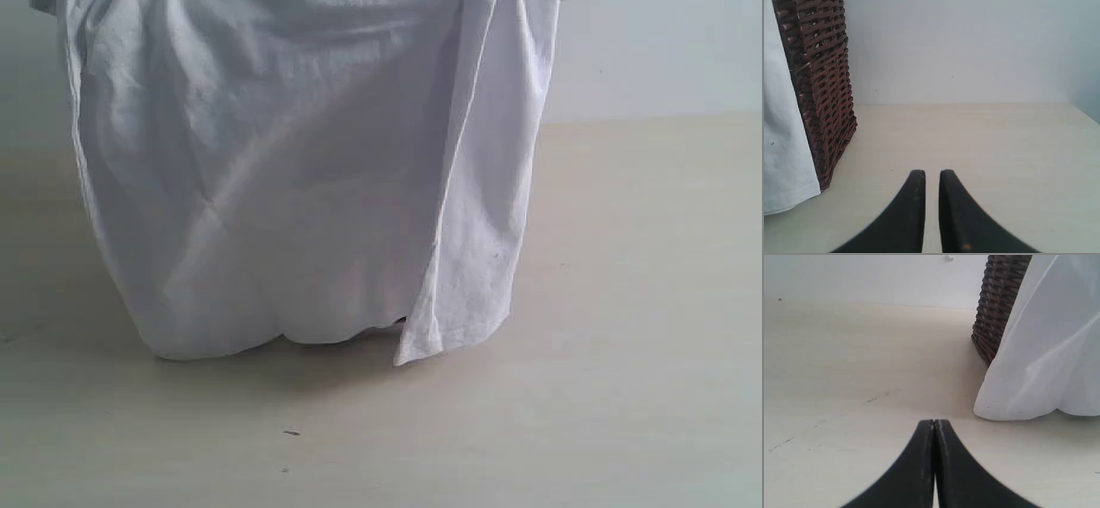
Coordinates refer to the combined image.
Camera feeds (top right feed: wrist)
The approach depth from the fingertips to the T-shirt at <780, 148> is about 0.175 m.
